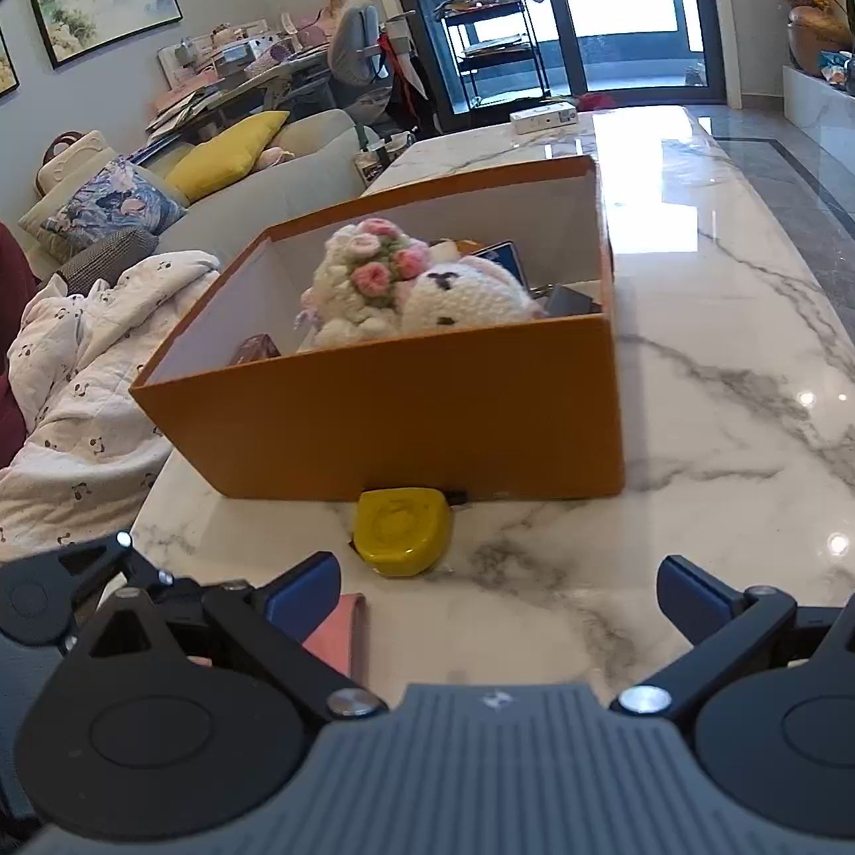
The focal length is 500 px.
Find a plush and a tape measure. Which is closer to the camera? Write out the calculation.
Plush: at (417, 295), depth ≈ 21.0 cm
Tape measure: at (403, 534), depth ≈ 25.5 cm
Comparison: 21.0 < 25.5
Answer: plush
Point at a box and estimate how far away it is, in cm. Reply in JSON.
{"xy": [403, 418], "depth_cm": 23.5}
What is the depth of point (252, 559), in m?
0.292
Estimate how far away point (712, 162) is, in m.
0.543
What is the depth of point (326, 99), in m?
1.602
